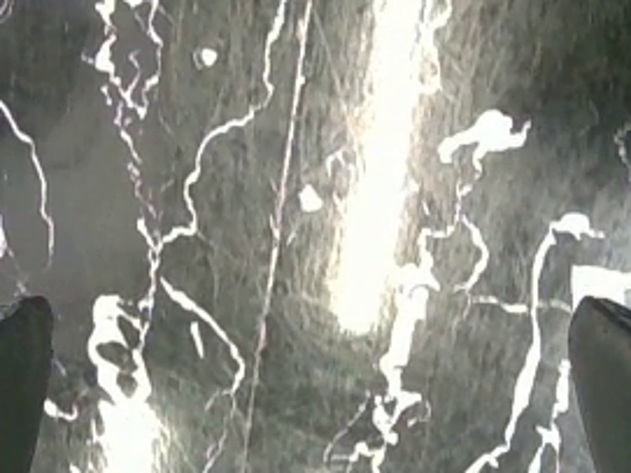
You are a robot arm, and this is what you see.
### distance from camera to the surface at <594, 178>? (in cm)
21.5 centimeters.

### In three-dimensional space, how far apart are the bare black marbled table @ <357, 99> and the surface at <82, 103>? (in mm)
93 millimeters.

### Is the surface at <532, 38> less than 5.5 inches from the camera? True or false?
False.

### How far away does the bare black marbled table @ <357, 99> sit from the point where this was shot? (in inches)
9.3 inches.

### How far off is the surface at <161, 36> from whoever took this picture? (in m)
0.257 meters.

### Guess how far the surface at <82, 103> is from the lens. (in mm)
278 millimeters.

